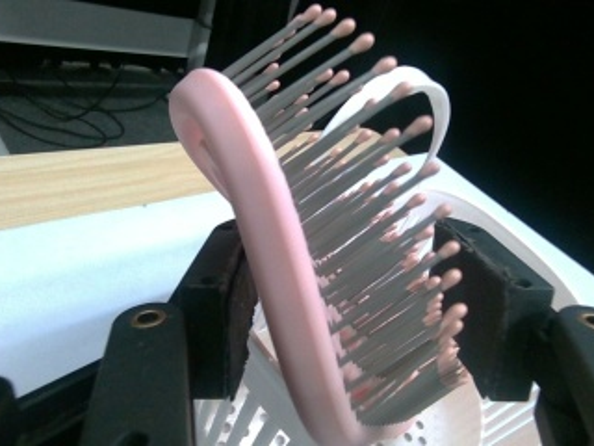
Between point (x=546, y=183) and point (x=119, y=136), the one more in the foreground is point (x=546, y=183).
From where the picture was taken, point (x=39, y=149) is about 131 centimeters away.
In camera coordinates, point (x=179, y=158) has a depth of 36 centimeters.
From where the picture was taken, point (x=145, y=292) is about 22 centimeters away.
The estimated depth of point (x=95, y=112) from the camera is 157 centimeters.
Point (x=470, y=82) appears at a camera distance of 123 centimeters.
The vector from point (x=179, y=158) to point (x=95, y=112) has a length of 142 centimeters.
